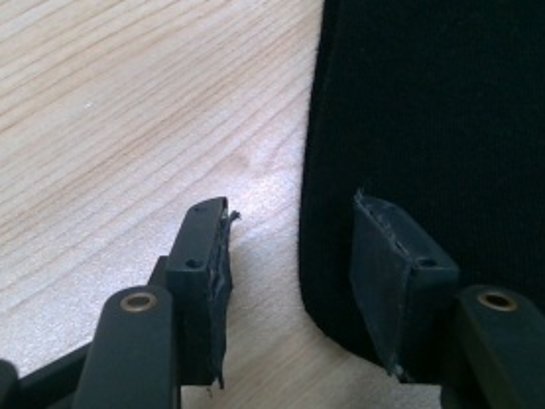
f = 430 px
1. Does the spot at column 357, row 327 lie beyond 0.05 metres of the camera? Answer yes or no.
yes
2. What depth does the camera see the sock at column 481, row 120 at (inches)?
Close to 4.5 inches.
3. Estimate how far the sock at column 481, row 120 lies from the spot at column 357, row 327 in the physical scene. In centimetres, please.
Close to 6.3 centimetres.
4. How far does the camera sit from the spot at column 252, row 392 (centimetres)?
I'd say 10.5 centimetres.
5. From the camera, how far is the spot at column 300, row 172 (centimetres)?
The camera is 12.2 centimetres from the spot at column 300, row 172.
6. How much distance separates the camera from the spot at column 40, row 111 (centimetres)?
About 12.6 centimetres from the camera.
